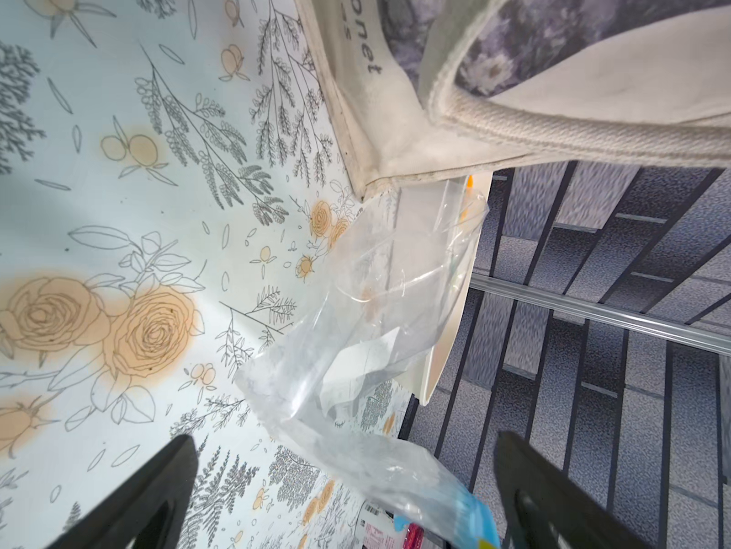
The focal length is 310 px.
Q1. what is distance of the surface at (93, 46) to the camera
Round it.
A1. 4in

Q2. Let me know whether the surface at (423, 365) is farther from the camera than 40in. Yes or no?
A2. no

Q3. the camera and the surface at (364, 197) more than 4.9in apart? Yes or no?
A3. yes

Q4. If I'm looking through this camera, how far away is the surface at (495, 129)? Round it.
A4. 5in

